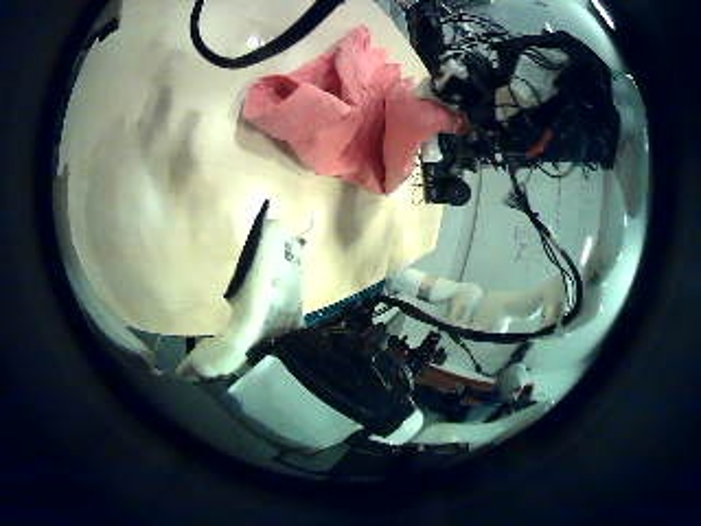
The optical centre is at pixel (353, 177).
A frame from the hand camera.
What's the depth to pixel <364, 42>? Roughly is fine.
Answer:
~27 cm.
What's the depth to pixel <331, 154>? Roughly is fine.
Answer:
~24 cm.
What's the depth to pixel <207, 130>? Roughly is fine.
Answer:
~14 cm.
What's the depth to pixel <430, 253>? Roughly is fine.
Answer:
~118 cm.
